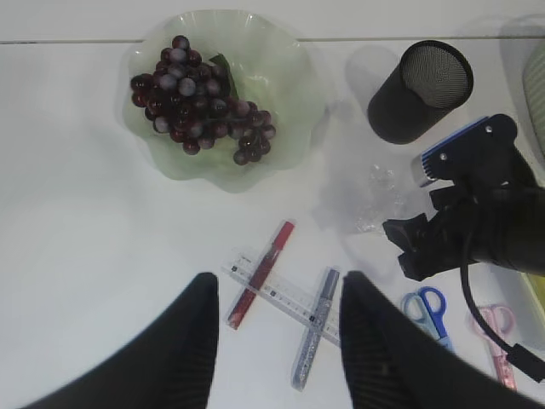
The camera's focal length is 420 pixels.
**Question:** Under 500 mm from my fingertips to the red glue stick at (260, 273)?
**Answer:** yes

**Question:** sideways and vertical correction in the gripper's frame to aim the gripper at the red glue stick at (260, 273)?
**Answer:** left: 18 mm and down: 180 mm

